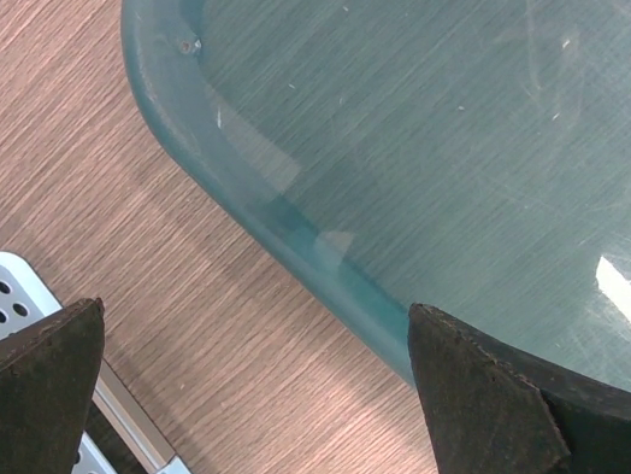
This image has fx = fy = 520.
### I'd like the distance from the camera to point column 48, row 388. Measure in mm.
106 millimeters.

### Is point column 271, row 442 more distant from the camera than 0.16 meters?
Yes.

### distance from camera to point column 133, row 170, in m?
0.256 meters.

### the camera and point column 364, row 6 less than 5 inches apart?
No.

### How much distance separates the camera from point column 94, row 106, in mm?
257 millimeters.

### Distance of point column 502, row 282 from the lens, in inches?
9.6 inches.

